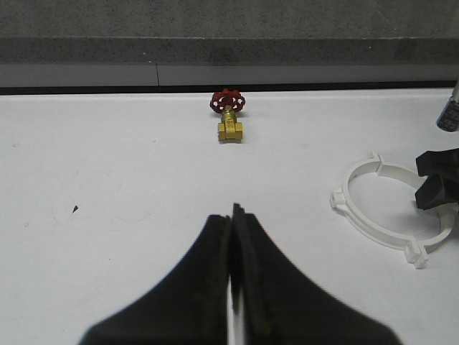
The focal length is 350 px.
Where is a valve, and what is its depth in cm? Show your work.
Location: (226, 102)
Edges: (227, 89), (227, 139)
Span in pixels = 139 − 89 = 50 px
Actual span ≈ 7.3 cm
Depth = focal length × actual span ÷ span in pixels = 350 × 7.3 ÷ 50 = 51.1 cm
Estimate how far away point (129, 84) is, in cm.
57.5
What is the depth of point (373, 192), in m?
0.439
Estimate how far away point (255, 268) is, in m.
0.082
